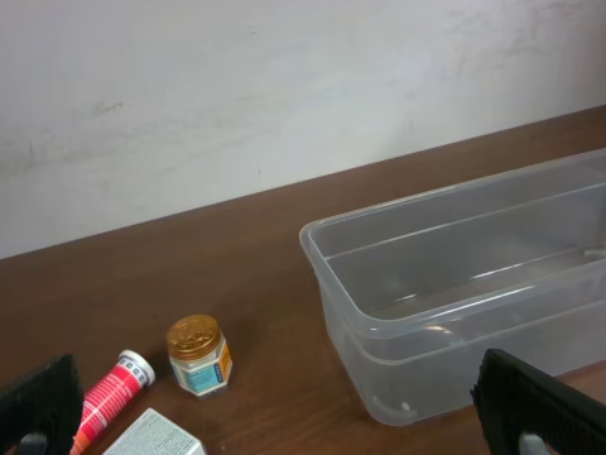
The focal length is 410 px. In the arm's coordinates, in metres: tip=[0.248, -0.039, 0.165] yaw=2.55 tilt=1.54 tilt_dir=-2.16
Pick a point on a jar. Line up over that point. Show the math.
Jar: pixel (196, 354)
Spot straight below the gripper: below the image
Gap right in the image ≈ -0.081 m
Gap up in the image ≈ 0.147 m
Image right, in the arm's axes = (cos(yaw), sin(yaw)) = (cos(2.55), sin(2.55)) = (-0.830, 0.558)
Image up, in the arm's axes = (-sin(yaw), cos(yaw)) = (-0.558, -0.830)
Move = gap right × image right + gap up × image up = -0.081 × (-0.830, 0.558) + 0.147 × (-0.558, -0.830) = (-0.015, -0.167) m
Goal = tip + move = (0.248, -0.039) + (-0.015, -0.167) = (0.233, -0.206) m
Distance to move = √((-0.015)² + (-0.167)²) = 0.168 m
Lined up already (within 0.02 m)? 0.168 ≥ 0.02, so no
